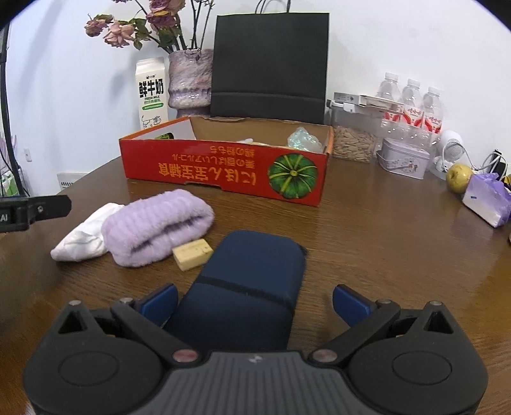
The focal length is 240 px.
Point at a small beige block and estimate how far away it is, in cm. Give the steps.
Pixel: (192, 254)
Edge pixels: (175, 261), (211, 247)
Size in pixels = √((211 − 175)² + (261 − 247)²) = 39 px
True size ≈ 3.3 cm
Distance from the camera = focal length × true size / size in pixels = 240 × 3.3 / 39 = 20.3 cm
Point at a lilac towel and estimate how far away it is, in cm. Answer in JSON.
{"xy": [156, 225], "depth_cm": 18.6}
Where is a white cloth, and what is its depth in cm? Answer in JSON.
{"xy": [86, 235], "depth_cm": 19.2}
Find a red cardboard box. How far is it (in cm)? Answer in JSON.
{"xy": [224, 166], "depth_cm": 29.6}
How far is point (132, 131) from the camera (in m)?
0.681
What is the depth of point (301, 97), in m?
0.426
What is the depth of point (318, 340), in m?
0.145
